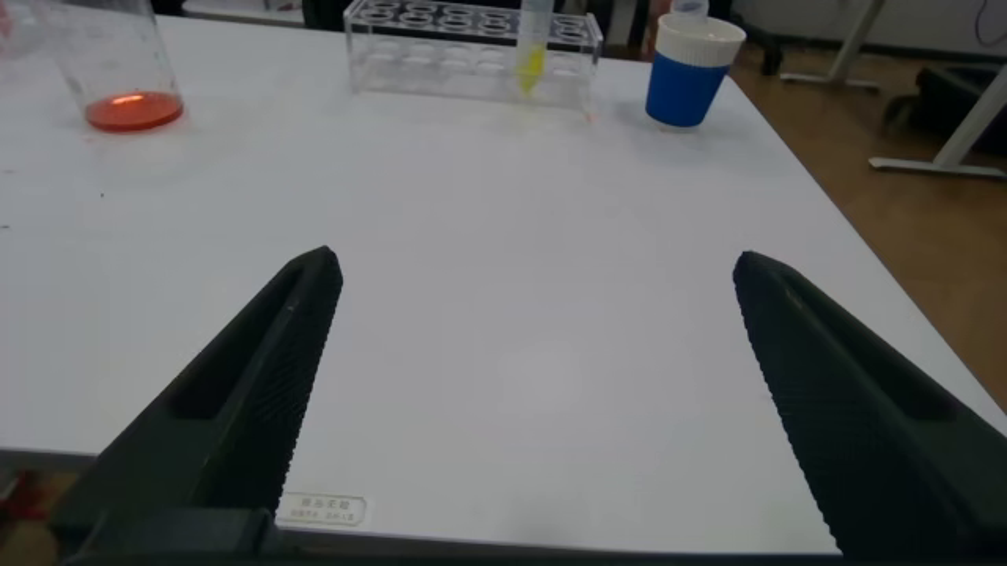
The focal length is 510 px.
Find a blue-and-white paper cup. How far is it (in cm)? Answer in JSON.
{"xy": [697, 41], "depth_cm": 43.4}
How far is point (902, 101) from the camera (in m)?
2.572
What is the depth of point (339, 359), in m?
0.268
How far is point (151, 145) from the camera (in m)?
0.406
